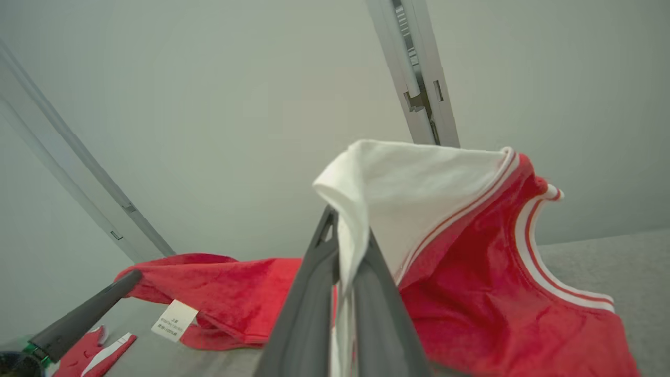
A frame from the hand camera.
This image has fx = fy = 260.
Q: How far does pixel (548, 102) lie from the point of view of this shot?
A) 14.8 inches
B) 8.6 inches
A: A)
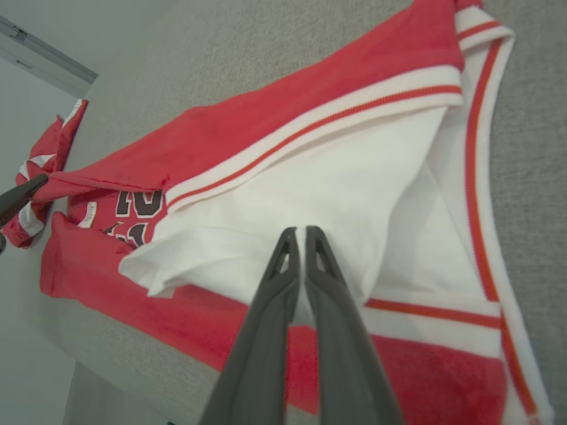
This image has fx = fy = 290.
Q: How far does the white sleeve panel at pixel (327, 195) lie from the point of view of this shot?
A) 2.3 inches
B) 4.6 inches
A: B)
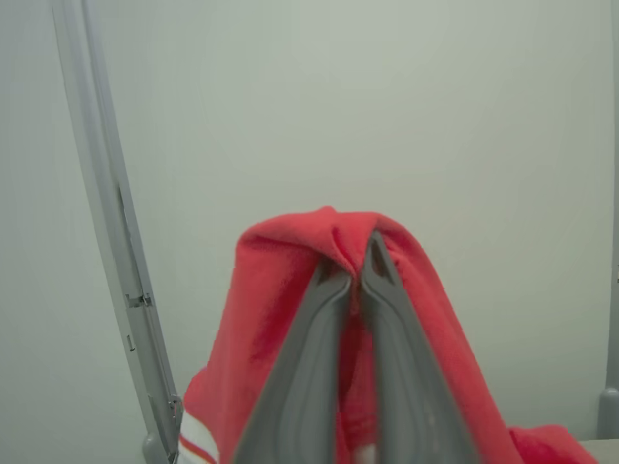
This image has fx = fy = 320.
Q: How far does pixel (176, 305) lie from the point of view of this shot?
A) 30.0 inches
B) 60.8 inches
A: A)
